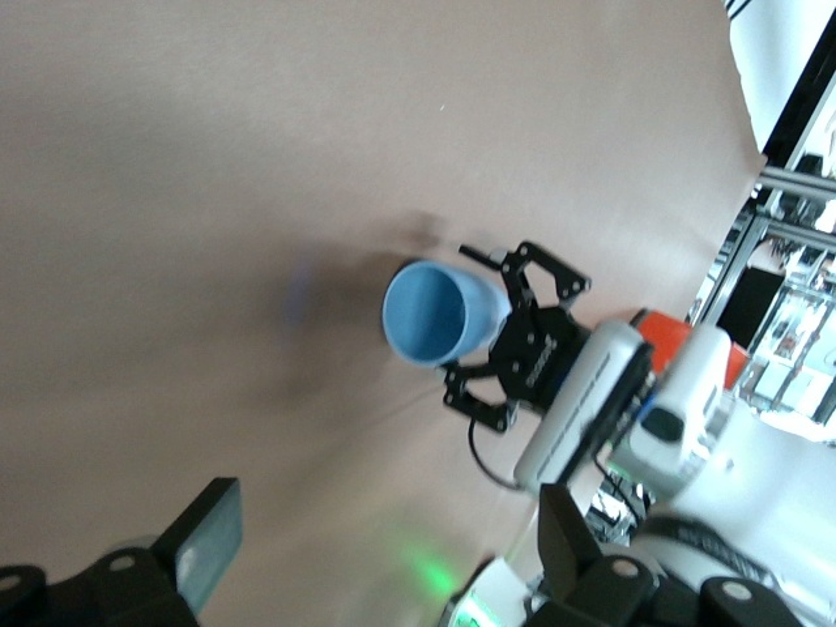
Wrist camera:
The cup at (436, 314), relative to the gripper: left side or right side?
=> right
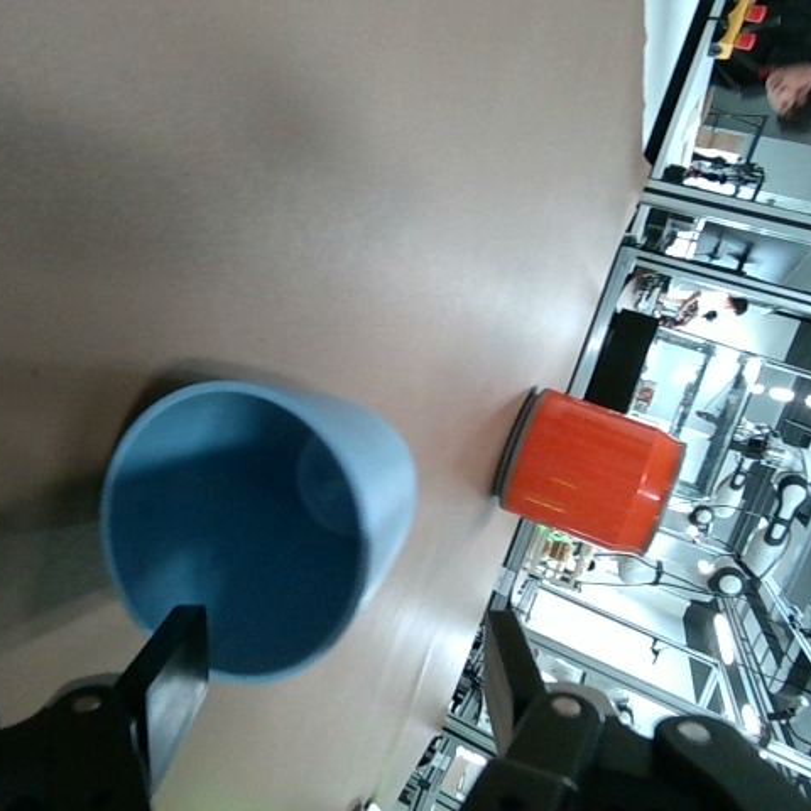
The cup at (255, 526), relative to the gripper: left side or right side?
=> left
